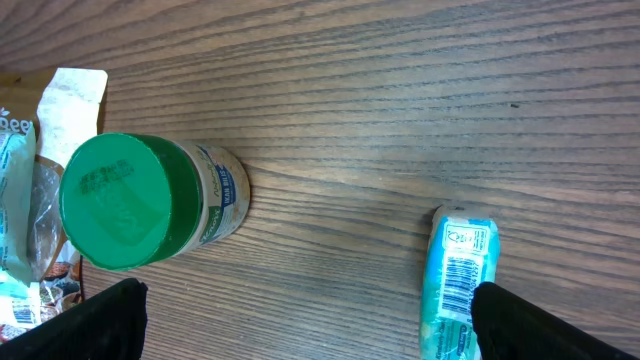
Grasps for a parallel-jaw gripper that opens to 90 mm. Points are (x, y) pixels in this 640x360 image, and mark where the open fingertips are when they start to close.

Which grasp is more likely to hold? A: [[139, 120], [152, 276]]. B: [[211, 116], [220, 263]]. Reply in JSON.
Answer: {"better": "A", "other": "slips"}

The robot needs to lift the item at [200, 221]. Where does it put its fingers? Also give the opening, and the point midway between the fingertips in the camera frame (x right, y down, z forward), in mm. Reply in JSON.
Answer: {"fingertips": [[152, 120], [166, 274]], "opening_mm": 86, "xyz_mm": [-88, 10, 180]}

